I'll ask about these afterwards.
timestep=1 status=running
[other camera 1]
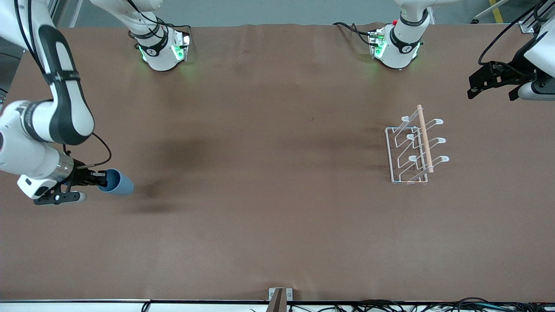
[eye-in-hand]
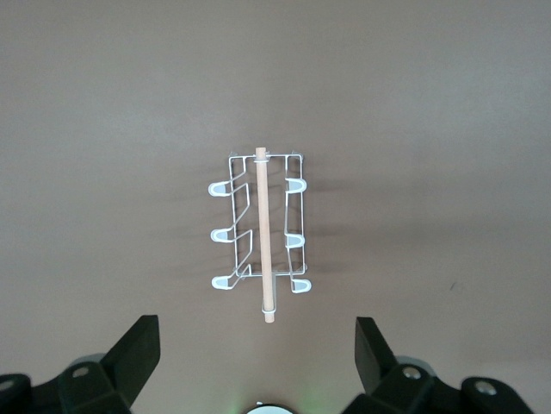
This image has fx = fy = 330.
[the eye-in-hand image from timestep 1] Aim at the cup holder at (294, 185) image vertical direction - up
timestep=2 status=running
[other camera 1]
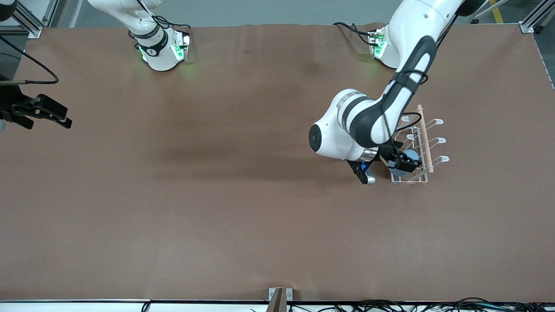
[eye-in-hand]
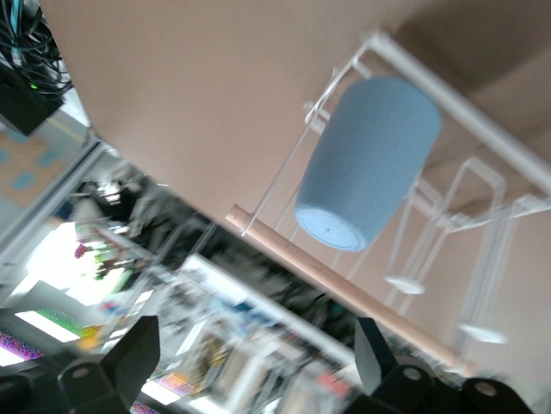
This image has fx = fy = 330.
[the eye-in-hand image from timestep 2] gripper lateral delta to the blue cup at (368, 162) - 7 centimetres right
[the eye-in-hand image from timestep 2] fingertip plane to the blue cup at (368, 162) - 5 centimetres
